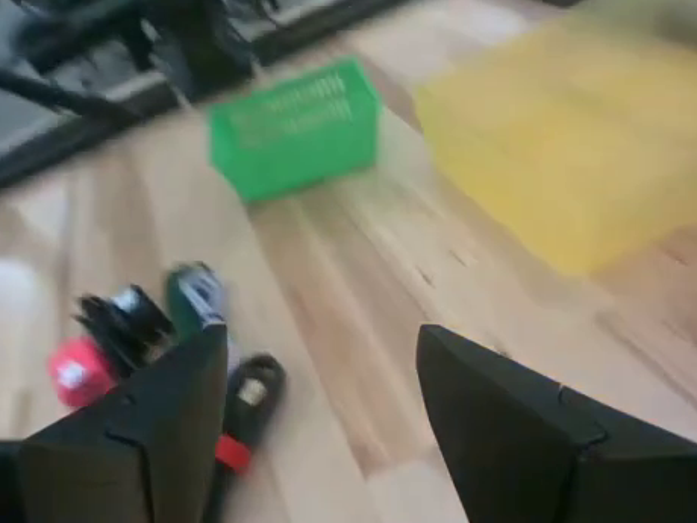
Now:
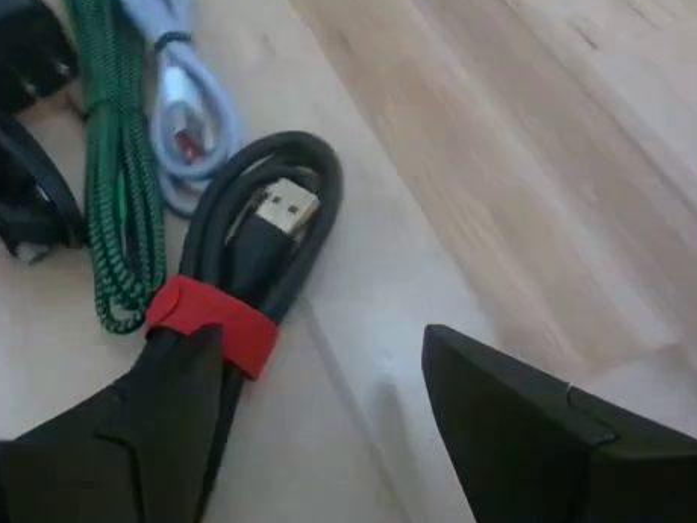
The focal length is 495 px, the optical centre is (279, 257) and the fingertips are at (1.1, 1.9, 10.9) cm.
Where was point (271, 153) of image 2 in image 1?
[247, 369]
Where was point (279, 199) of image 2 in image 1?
[247, 390]
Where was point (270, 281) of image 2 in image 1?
[246, 428]
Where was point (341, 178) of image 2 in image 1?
[284, 377]
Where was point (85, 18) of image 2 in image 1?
[175, 307]
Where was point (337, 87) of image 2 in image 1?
[293, 328]
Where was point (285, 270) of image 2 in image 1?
[254, 424]
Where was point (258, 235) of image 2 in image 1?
[237, 407]
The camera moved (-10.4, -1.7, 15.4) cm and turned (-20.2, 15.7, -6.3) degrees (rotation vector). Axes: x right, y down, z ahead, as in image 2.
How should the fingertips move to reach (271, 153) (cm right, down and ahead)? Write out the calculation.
In image 1: (247, 369)
Lens distortion: small
Without the rotation = (247, 369) rotated by (20.2, -15.7, 6.3) degrees = (102, 181)
Disparity in x = 102 - 271 = -169 px
Pixels from centre = 102 - 279 = -177 px
Depth = (focal length * move right - pixels from centre * move ahead) / disparity = (495 * (-10.4) - (-177) * 15.4) / (-169) = (-5148 - (-2725.8)) / (-169) = -2422.2 / (-169) = 14.3 cm
Right of the camera = (x - centre x) * depth / focal length = (271 - 279) * 14.3 / 495 = -0.2 cm
Down from the camera = (y - centre y) * depth / focal length = (153 - 257) * 14.3 / 495 = -3.0 cm
From the fingertips = (right, down, depth) - fingertips = (-0.2, -3.0, 14.3) - (1.1, 1.9, 10.9) = (-1.3, -4.9, 3.4) cm
Between the fingers? no
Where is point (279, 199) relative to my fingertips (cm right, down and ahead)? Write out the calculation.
In image 1: (247, 390)
Lens distortion: small
Without the rotation = (247, 390) rotated by (20.2, -15.7, 6.3) degrees = (101, 202)
Disparity in x = 101 - 279 = -178 px
Pixels from centre = 101 - 279 = -178 px
Depth = (focal length * move right - pixels from centre * move ahead) / disparity = (495 * (-10.4) - (-178) * 15.4) / (-178) = (-5148 - (-2741.2)) / (-178) = -2406.8 / (-178) = 13.5 cm
Right of the camera = (x - centre x) * depth / focal length = (279 - 279) * 13.5 / 495 = 0.0 cm
Down from the camera = (y - centre y) * depth / focal length = (199 - 257) * 13.5 / 495 = -1.6 cm
From the fingertips = (right, down, depth) - fingertips = (0.0, -1.6, 13.5) - (1.1, 1.9, 10.9) = (-1.1, -3.5, 2.6) cm
Between the fingers? no
